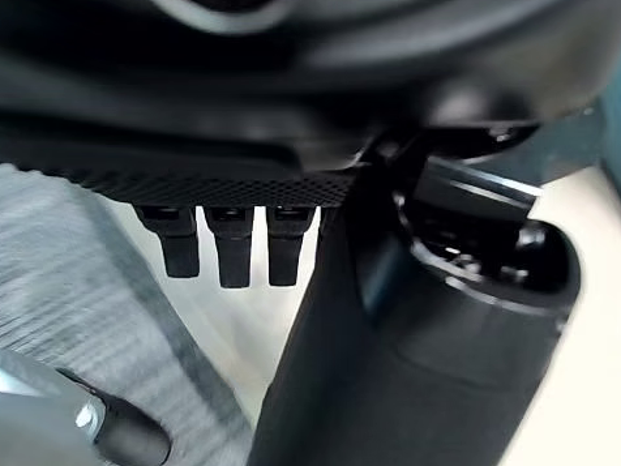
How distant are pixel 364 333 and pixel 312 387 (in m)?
0.020

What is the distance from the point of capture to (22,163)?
64 millimetres

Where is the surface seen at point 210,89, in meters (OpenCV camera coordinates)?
(-0.014, -0.020, 0.055)

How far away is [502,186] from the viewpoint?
2.44 inches

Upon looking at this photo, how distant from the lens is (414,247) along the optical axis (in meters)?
0.062

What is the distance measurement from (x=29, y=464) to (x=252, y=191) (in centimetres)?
21.9

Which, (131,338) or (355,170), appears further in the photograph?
(131,338)

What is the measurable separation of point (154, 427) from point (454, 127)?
0.621 metres

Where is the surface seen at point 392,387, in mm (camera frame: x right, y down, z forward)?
(14, 26, 67)

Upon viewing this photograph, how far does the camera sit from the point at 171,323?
613 millimetres

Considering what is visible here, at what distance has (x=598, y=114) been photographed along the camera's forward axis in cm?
7.6

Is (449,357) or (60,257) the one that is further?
(60,257)

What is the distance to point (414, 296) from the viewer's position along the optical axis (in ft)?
0.202

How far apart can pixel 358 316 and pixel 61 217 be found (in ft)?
2.221

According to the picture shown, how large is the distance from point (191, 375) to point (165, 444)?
99 millimetres

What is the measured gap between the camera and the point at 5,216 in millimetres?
585

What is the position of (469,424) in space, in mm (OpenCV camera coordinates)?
(28, 33, 69)

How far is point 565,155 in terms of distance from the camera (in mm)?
70

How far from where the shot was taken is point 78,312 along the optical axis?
0.568 meters
